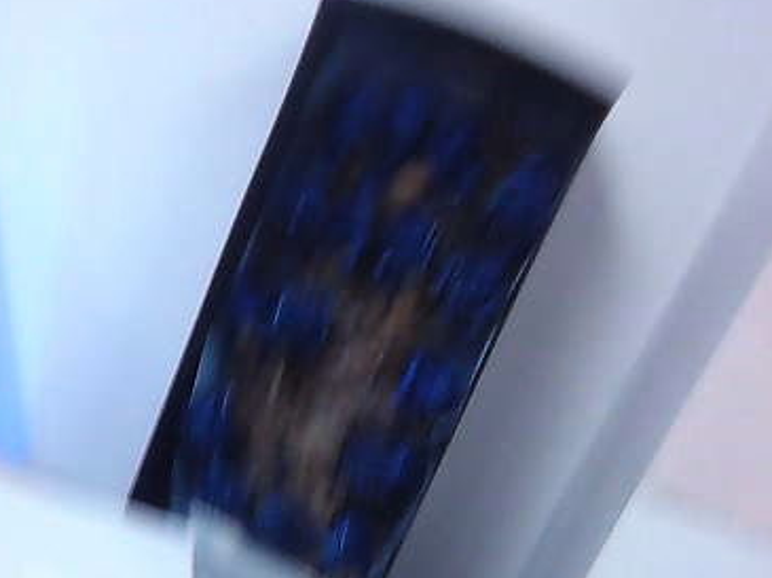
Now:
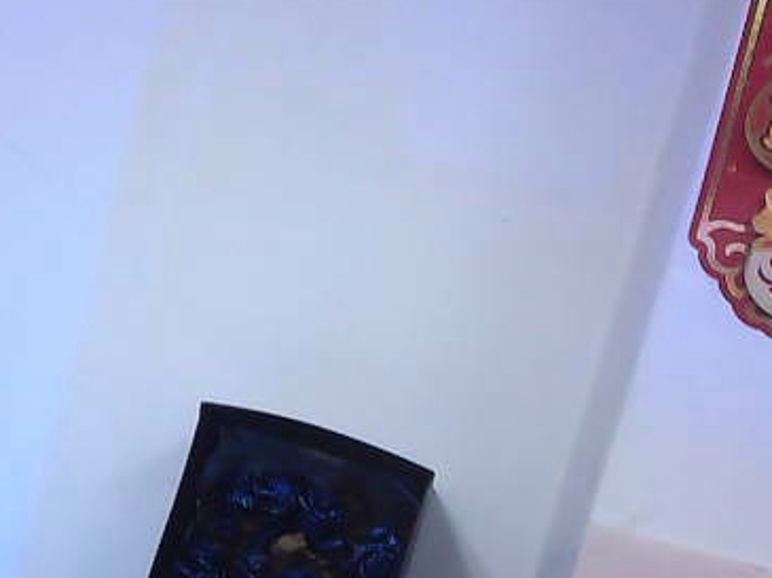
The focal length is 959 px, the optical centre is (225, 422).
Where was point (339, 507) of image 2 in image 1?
[475, 139]
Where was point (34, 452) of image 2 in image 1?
[99, 59]
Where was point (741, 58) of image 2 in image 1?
out of view
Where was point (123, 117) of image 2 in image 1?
out of view
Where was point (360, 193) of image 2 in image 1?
out of view
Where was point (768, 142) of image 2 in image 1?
out of view
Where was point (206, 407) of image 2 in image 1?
out of view
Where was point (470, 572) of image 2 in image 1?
[621, 234]
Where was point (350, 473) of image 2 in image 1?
[495, 95]
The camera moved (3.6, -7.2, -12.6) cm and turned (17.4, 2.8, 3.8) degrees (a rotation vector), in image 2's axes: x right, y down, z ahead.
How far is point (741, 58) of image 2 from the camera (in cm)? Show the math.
In image 1: out of view, so can't triangulate
Estimated depth ~ 66.6 cm
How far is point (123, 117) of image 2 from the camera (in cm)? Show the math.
In image 1: out of view, so can't triangulate
Estimated depth ~ 96.7 cm
